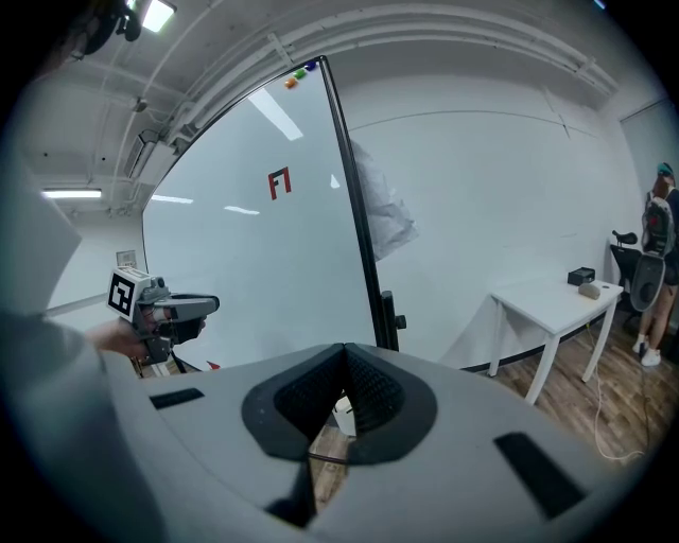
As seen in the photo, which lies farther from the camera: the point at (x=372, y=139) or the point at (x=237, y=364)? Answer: the point at (x=372, y=139)
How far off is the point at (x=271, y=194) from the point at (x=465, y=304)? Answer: about 53.7 inches
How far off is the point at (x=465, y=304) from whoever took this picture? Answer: about 40.3 inches
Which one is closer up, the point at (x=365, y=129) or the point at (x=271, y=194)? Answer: the point at (x=271, y=194)
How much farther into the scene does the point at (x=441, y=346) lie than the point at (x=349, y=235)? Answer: about 32.8 inches
